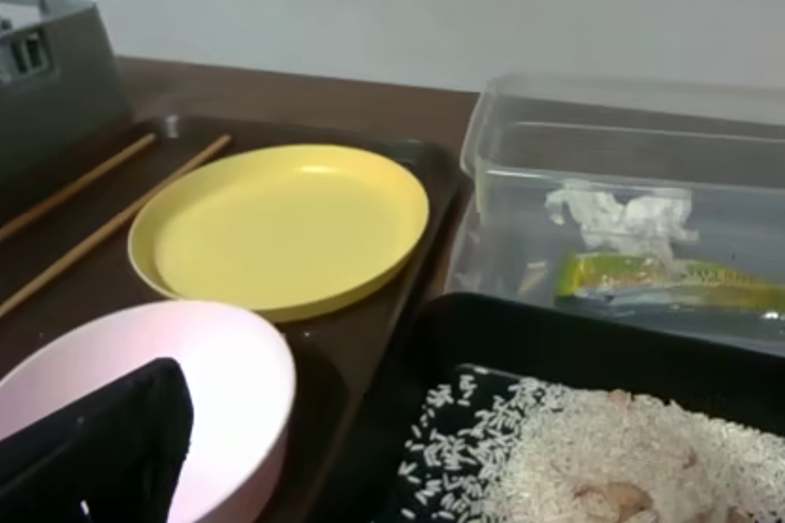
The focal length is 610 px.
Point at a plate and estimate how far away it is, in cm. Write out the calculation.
Location: (281, 230)
Edges: (130, 233), (422, 233)
Span in pixels = 422 - 130 = 292 px
Actual span ~ 17.9 cm
Distance = focal length * actual span / span in pixels = 610 * 17.9 / 292 = 37.4 cm
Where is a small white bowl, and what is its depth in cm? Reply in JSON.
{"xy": [226, 347], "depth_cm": 27.1}
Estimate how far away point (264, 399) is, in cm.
25.4
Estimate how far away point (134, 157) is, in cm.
48.9
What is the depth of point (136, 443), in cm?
8.3
